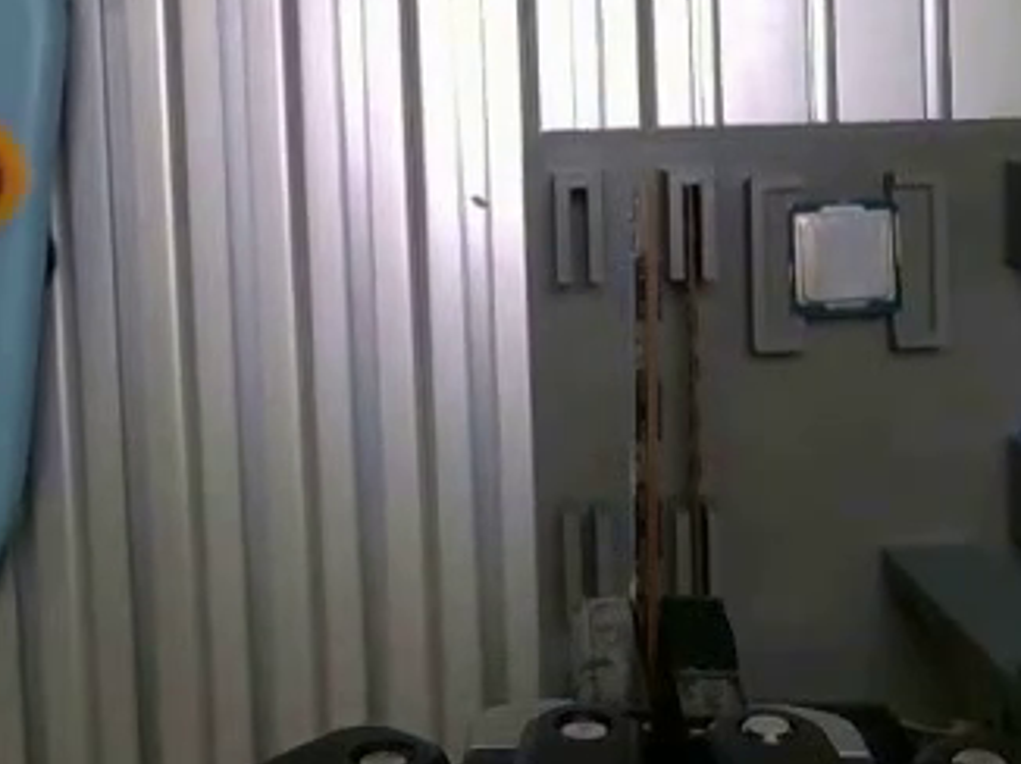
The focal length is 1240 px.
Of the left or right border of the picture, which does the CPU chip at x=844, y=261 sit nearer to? right
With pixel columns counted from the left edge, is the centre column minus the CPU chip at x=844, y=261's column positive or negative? negative
